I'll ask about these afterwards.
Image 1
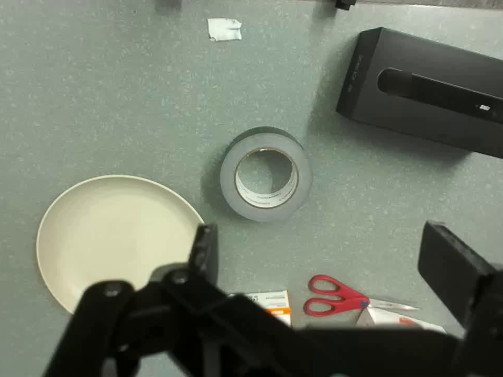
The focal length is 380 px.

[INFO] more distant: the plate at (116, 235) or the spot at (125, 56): the plate at (116, 235)
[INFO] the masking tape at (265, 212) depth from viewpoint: 0.50 metres
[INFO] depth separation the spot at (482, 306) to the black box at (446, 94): 0.32 metres
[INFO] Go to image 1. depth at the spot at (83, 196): 0.52 metres
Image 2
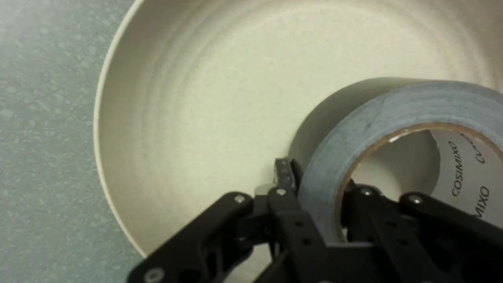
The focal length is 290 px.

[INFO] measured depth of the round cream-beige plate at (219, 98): 0.17 metres
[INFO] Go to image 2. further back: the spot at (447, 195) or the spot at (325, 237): the spot at (447, 195)
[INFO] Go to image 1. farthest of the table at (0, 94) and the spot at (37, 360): the spot at (37, 360)
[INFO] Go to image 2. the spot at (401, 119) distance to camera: 0.12 metres
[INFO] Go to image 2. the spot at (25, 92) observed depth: 0.18 metres
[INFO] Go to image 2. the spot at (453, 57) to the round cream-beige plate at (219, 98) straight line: 0.14 metres
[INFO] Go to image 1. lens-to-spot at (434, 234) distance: 0.15 metres
